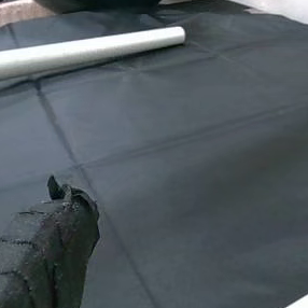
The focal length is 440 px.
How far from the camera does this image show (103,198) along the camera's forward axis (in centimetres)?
32.7

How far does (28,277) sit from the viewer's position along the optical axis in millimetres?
71

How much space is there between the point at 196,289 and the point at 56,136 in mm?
240

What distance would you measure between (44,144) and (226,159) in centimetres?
16.8

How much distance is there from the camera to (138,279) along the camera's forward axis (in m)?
0.248

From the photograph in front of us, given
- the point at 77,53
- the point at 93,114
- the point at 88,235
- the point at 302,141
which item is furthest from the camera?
the point at 77,53

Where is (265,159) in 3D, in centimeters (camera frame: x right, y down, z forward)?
(9.2, 0.5, 35.6)

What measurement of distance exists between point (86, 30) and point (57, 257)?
0.718 metres

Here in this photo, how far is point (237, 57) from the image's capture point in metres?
0.591

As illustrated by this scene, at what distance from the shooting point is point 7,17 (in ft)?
3.563

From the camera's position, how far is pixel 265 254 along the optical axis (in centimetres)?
25.5

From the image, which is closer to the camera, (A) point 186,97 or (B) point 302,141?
(B) point 302,141

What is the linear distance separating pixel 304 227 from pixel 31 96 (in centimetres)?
36.0

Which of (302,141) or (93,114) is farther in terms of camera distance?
(93,114)

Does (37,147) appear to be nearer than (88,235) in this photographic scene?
No

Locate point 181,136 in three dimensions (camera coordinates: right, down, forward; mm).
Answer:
(26, -16, 407)

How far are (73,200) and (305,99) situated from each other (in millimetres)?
406

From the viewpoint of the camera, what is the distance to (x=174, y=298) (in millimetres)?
233

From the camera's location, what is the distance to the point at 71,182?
350mm

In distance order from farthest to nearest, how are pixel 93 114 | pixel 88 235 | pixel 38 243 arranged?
pixel 93 114, pixel 88 235, pixel 38 243

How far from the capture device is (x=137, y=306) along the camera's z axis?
9.05 inches

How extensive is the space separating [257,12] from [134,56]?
0.976 ft

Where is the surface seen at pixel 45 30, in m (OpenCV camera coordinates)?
(-0.184, -0.211, 0.775)
